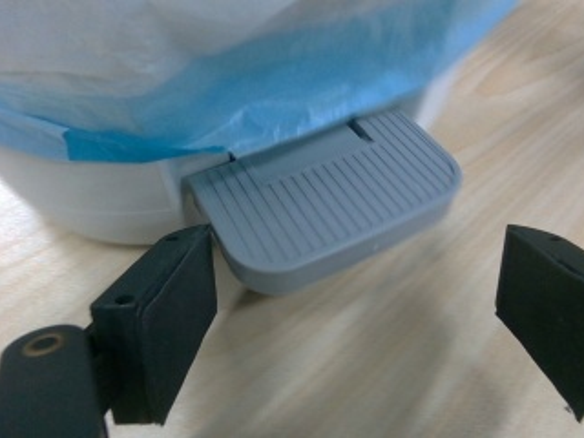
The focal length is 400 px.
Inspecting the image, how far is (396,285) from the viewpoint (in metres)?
0.123

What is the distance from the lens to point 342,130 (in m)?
0.135

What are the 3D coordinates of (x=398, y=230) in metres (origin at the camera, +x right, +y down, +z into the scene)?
(0.032, 0.004, 0.118)

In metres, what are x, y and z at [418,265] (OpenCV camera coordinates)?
(0.042, 0.015, 0.127)

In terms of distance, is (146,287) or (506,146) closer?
(146,287)

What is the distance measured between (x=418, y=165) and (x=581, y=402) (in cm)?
8.1

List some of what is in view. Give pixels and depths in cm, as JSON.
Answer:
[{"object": "grey pedal", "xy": [331, 210], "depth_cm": 11.6}]

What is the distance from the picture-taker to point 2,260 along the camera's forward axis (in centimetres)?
12.4

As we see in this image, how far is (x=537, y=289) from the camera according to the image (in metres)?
0.075

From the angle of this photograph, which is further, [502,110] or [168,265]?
[502,110]

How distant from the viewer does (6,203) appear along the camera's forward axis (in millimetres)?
136

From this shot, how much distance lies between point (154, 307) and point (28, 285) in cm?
7.5

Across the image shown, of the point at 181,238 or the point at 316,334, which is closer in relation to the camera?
the point at 181,238

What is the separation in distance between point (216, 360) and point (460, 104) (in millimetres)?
152

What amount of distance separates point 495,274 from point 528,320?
0.051 metres

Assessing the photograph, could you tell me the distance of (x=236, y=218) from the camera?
11.3 cm

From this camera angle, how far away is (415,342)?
0.369 feet

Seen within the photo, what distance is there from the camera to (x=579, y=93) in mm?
189
